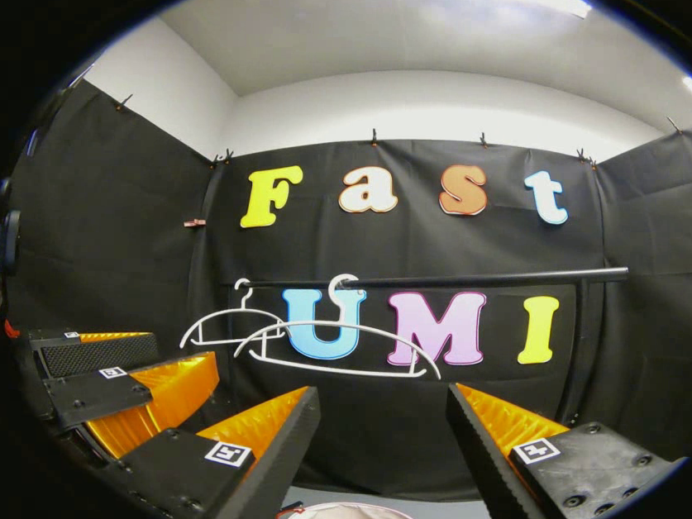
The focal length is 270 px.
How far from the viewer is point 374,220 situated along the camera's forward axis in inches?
40.12

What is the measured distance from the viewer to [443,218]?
0.981m

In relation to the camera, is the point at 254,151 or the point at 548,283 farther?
the point at 254,151

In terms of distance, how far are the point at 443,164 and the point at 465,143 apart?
21.9 cm

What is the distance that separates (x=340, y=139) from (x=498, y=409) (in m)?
1.446

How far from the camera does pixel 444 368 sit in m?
0.816

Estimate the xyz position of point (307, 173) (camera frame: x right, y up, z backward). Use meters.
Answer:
(-0.179, 0.430, -1.097)

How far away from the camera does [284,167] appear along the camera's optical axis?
1.113 metres

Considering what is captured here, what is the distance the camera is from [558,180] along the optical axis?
92.0 centimetres

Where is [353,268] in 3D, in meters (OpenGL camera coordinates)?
(0.027, -0.037, -0.981)

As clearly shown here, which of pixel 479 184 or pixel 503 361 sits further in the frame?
pixel 479 184

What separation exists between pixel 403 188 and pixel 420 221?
0.182m

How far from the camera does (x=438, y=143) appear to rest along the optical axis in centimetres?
109.9

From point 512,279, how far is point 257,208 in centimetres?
102.8

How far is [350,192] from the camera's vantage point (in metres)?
1.055

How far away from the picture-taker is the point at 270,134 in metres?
1.418

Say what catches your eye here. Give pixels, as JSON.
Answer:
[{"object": "white laundry hamper", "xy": [337, 517]}]

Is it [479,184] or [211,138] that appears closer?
[479,184]
